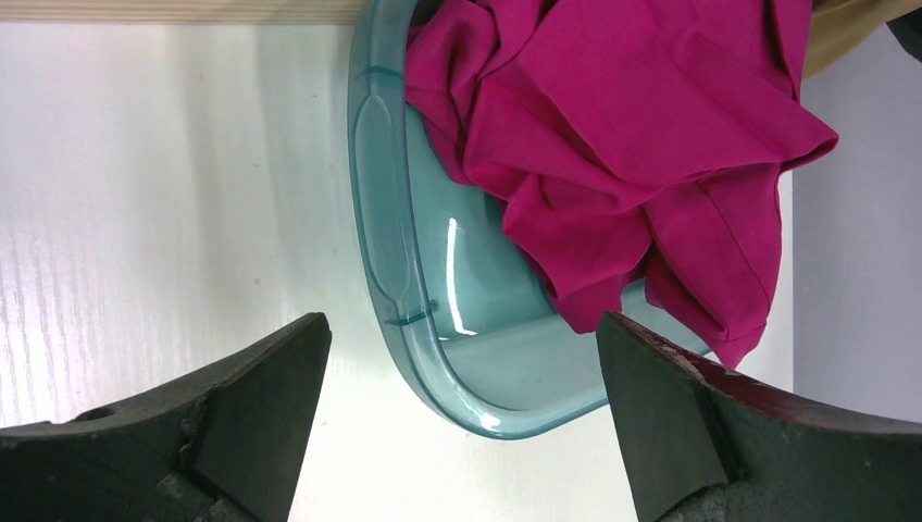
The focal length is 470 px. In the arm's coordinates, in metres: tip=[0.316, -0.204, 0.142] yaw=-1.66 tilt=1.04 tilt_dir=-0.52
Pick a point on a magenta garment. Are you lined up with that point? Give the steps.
Magenta garment: pixel (612, 111)
Where the gripper would land if it went straight down: (388, 310)
Gap right in the picture ≈ 0.139 m
Gap up in the picture ≈ 0.109 m
Picture right, in the arm's axes = (cos(yaw), sin(yaw)) = (cos(-1.66), sin(-1.66)) = (-0.089, -0.996)
Picture up, in the arm's axes = (-sin(yaw), cos(yaw)) = (0.996, -0.089)
Move = gap right × picture right + gap up × picture up = 0.139 × (-0.089, -0.996) + 0.109 × (0.996, -0.089) = (0.096, -0.148) m
Target = tip + move = (0.316, -0.204) + (0.096, -0.148) = (0.412, -0.352) m
Length of the move = √(0.096² + (-0.148)²) = 0.176 m
Lined up (within 0.02 m)? 0.176 ≥ 0.02, so no
